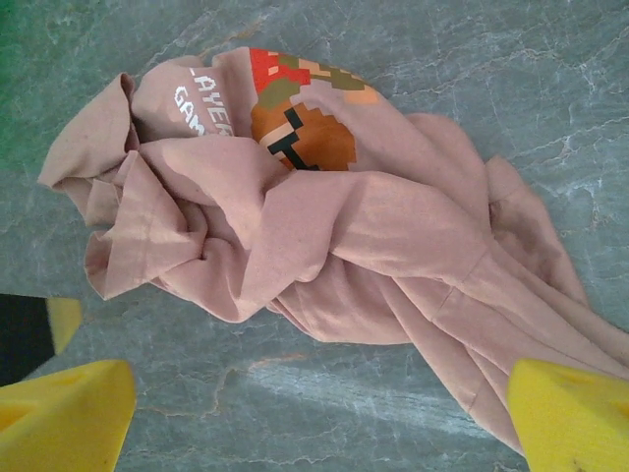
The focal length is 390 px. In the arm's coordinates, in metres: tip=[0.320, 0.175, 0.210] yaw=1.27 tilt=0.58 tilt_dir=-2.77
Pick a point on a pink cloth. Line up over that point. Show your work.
Pink cloth: at (427, 246)
Spot straight below the gripper: (412, 288)
Error right in the image ~ 0.010 m
Error up in the image ~ 0.026 m
Image right, in the arm's axes = (cos(yaw), sin(yaw)) = (cos(1.27), sin(1.27)) = (0.296, 0.955)
Image up, in the arm's axes = (-sin(yaw), cos(yaw)) = (-0.955, 0.296)
Move = error right * image right + error up * image up = 0.010 * (0.296, 0.955) + 0.026 * (-0.955, 0.296) = (-0.022, 0.017) m
Goal = tip + move = (0.320, 0.175) + (-0.022, 0.017) = (0.298, 0.192) m
Distance to move = sqrt((-0.022)**2 + 0.017**2) = 0.028 m
Lined up already (within 0.02 m)? 0.028 >= 0.02, so no
